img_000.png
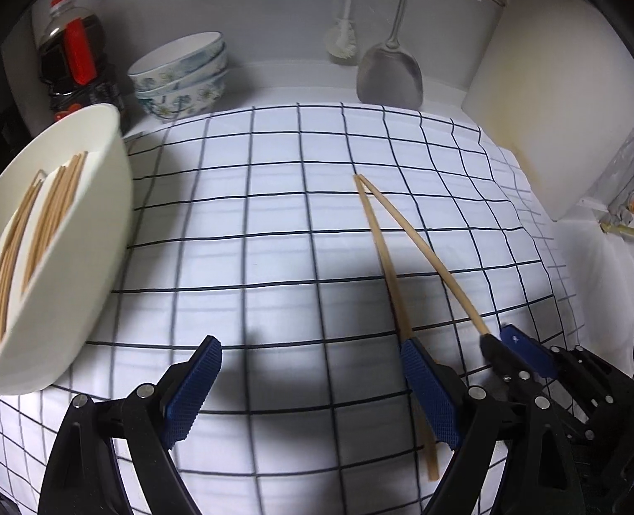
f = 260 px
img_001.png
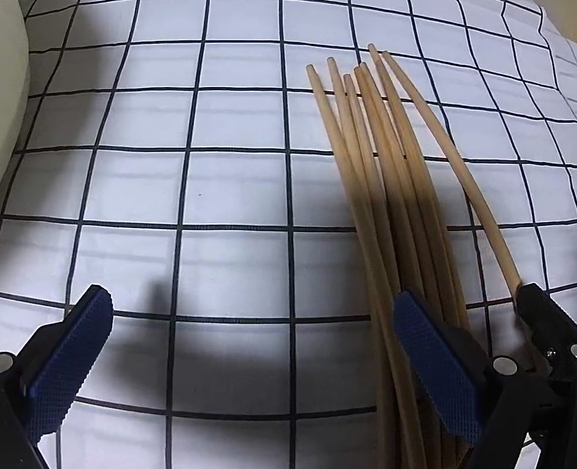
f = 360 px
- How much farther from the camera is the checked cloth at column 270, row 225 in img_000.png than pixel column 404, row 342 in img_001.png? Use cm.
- 7.5 cm.
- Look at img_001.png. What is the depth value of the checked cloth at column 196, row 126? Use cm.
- Approximately 16.5 cm.
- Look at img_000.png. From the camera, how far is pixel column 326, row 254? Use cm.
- Approximately 17.5 cm.
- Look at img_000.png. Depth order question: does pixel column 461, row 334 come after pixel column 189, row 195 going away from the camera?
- No.
